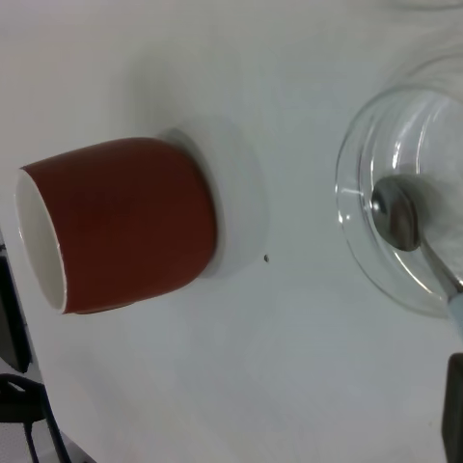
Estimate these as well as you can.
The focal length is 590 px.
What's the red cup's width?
about 111 millimeters
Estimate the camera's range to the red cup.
about 295 millimeters
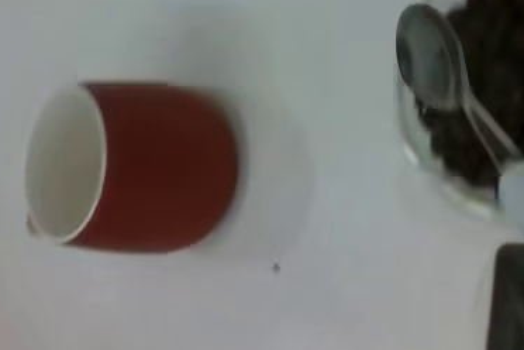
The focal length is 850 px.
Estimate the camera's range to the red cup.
about 410 millimeters
